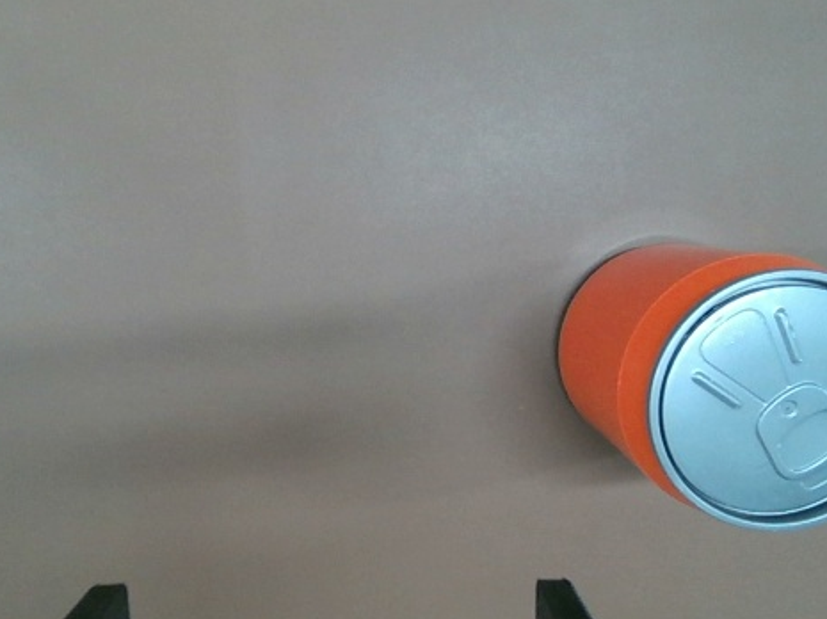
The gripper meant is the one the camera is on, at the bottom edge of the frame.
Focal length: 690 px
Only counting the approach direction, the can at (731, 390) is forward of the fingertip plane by 26 centimetres.
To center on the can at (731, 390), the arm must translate right.
